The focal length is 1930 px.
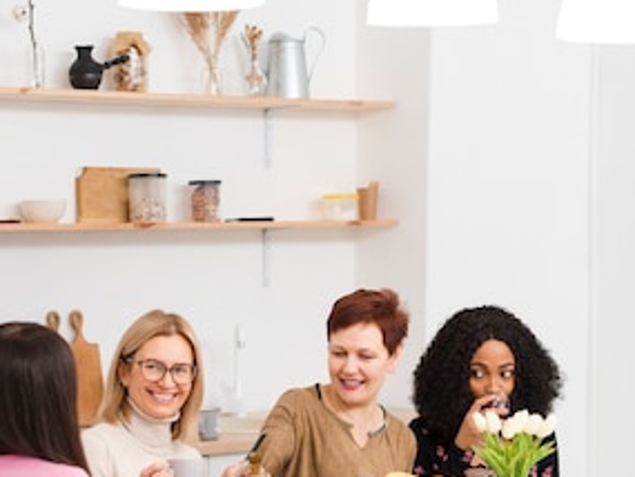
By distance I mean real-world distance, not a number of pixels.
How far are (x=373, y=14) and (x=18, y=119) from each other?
2333mm

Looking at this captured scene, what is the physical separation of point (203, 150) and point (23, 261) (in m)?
0.79

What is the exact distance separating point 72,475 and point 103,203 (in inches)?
126

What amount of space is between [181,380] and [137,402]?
0.11 m

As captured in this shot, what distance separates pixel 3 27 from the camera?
5970mm

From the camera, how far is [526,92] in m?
6.86

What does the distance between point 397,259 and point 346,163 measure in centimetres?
41

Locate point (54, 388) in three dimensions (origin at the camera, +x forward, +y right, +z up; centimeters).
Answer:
(304, -41, -24)

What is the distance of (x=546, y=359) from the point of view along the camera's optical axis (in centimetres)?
484

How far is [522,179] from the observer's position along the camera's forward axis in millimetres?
6851

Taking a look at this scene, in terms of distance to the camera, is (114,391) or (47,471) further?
(114,391)

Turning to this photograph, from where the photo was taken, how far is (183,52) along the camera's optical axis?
6.41m

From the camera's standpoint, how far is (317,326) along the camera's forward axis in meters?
6.78

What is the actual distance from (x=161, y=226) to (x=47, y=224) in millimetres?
400

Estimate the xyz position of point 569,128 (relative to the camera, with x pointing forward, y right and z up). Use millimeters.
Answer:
(6987, 911, 399)

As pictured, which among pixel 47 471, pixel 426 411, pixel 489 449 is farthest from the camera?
pixel 426 411

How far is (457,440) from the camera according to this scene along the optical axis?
4642 millimetres

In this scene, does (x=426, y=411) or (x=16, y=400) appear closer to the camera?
(x=16, y=400)

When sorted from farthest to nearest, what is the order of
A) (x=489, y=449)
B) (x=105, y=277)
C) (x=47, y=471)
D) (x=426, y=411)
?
(x=105, y=277) → (x=426, y=411) → (x=489, y=449) → (x=47, y=471)

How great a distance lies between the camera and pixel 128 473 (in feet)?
13.1

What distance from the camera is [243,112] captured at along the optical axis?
6.57 m

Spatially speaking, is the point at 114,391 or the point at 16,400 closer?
the point at 16,400

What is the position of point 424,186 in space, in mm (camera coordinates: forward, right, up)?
(6608, 366, 179)
